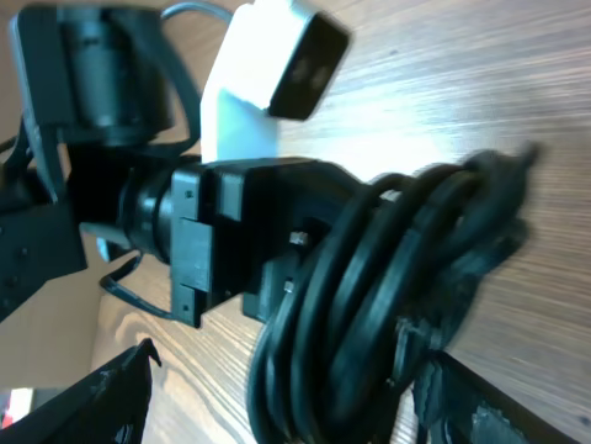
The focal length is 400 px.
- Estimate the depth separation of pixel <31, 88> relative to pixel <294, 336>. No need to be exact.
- 7 centimetres
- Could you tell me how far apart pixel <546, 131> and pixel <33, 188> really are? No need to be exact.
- 29 centimetres
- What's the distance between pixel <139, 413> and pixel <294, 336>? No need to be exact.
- 4 centimetres
